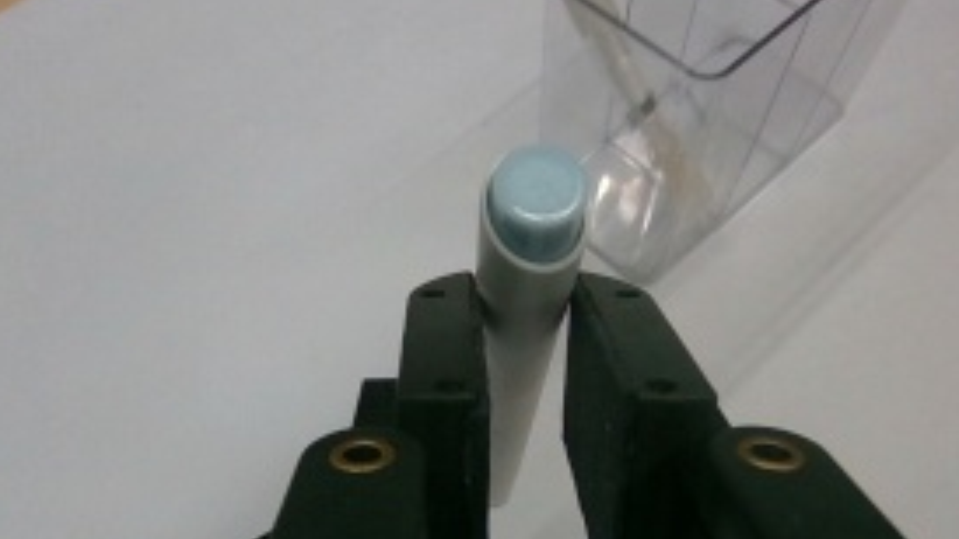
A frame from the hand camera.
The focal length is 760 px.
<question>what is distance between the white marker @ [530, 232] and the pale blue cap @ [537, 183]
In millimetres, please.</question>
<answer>7 mm</answer>
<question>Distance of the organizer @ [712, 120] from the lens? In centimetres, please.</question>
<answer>21 cm</answer>
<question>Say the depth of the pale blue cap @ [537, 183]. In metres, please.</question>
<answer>0.10 m</answer>
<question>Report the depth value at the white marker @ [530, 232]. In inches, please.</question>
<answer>4 in</answer>
